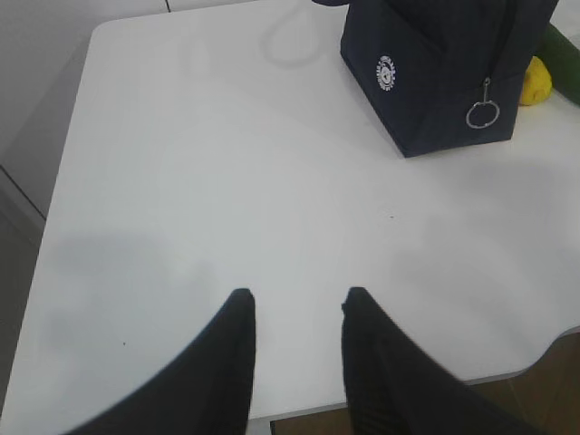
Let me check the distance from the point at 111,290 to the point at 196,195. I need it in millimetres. I get 107 mm.
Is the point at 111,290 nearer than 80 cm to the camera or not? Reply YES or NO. YES
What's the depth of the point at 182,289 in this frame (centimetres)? 34.2 cm, roughly.
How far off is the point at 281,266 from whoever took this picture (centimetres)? 34.9 cm, roughly.
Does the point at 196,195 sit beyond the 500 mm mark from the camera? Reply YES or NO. NO
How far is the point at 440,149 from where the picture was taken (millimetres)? Roughly 406 mm.
